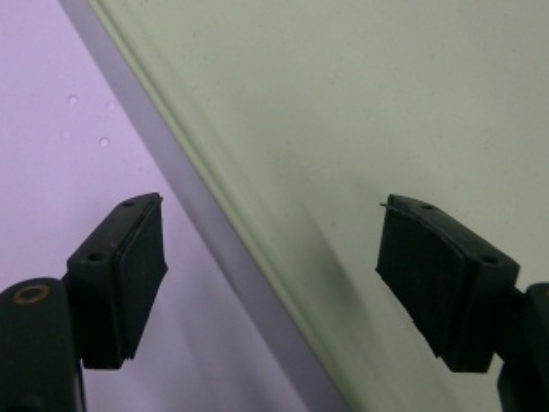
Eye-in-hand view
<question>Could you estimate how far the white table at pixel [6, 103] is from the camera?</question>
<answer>The depth is 13.0 centimetres.</answer>
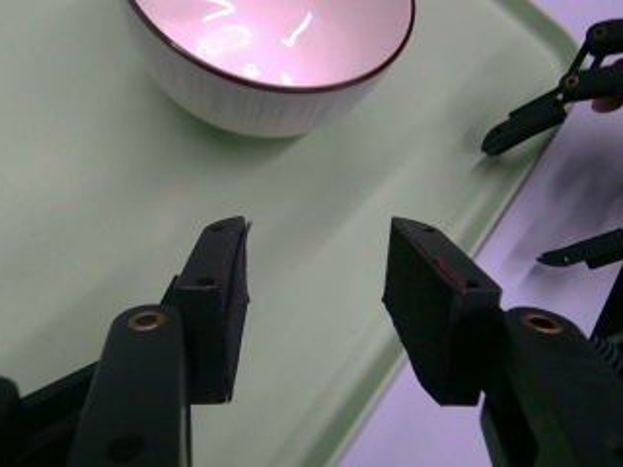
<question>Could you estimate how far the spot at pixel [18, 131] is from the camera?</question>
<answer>The depth is 17.0 centimetres.</answer>
